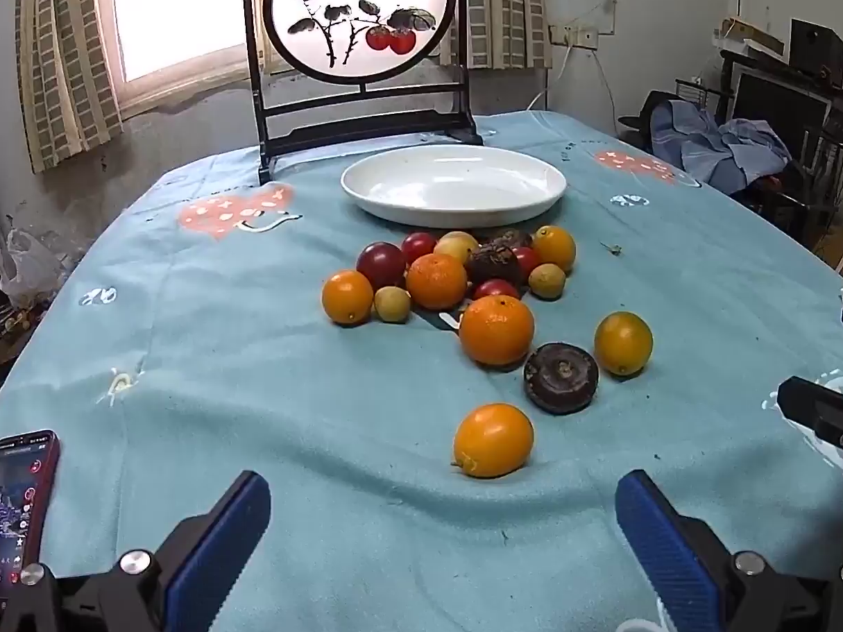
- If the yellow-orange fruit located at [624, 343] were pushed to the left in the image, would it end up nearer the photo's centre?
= yes
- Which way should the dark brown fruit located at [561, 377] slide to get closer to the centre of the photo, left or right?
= left
